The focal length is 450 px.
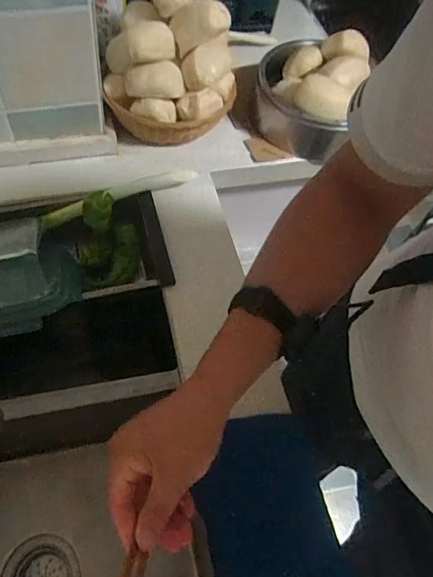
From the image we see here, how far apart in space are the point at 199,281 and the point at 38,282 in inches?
9.00

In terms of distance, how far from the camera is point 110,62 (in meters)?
0.705

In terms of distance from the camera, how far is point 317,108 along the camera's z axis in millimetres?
761

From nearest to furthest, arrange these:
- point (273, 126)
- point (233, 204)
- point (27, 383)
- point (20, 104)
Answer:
point (20, 104) → point (27, 383) → point (273, 126) → point (233, 204)

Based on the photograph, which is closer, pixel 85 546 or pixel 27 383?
pixel 85 546

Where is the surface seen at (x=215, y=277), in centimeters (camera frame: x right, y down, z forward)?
(-0.6, -2.0, 65.8)

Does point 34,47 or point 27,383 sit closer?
point 34,47

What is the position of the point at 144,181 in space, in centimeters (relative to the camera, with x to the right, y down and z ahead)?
(-12.1, -17.7, 70.0)

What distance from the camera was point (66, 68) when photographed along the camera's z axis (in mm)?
624

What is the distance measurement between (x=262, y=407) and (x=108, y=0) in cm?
73.9

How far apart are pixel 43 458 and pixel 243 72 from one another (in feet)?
2.664

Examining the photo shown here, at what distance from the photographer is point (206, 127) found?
0.742 meters

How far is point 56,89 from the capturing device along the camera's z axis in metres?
0.644

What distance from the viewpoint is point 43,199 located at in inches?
27.42

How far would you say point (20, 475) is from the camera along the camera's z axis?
0.674 m

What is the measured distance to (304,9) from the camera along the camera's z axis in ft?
3.414

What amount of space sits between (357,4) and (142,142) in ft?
2.248

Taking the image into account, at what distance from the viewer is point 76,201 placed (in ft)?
2.303

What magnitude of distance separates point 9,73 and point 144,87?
0.679ft

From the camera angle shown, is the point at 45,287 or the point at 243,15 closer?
the point at 45,287

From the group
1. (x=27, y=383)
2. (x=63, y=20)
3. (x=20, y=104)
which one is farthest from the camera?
(x=27, y=383)

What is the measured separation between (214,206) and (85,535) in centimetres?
54.4

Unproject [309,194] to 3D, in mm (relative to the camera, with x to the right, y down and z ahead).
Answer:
(89, -97, 456)
